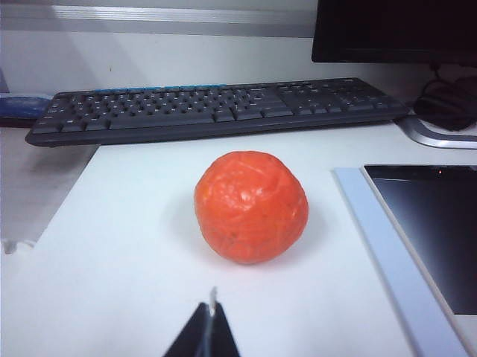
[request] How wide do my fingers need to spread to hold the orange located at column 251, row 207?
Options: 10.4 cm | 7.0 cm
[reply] 7.0 cm
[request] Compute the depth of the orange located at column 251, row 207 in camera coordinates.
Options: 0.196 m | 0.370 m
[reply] 0.196 m
